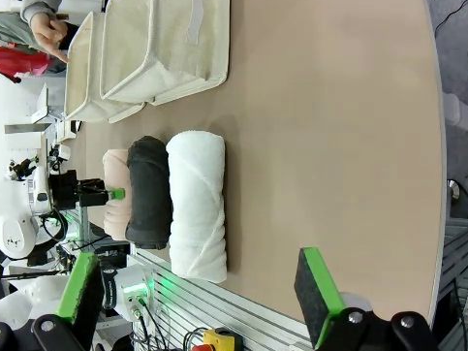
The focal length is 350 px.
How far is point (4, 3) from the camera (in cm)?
434.7
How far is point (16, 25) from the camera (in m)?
2.342
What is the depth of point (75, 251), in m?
2.088
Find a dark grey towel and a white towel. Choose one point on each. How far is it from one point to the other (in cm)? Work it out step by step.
Dark grey towel: pixel (148, 229), depth ≈ 62.7 cm
White towel: pixel (198, 255), depth ≈ 46.6 cm
Gap in the image plane ≈ 9.3 cm
Depth gap = 62.7 - 46.6 = 16.1 cm
Total distance = √(gap in the image plane² + depth gap²) = √(9.3² + 16.1²) = 18.6 cm
